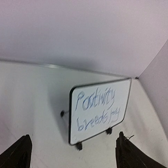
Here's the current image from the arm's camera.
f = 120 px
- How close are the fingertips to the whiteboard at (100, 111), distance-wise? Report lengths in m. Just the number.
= 0.324
